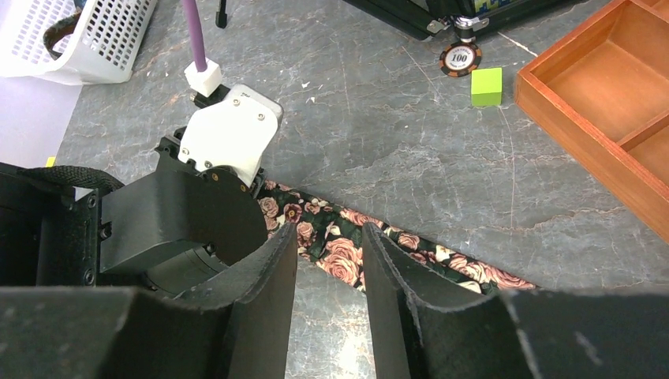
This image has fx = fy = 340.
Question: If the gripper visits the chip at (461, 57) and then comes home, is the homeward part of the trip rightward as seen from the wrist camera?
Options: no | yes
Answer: no

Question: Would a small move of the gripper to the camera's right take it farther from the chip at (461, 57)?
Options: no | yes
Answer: no

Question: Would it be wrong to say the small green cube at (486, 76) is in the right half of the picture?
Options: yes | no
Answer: no

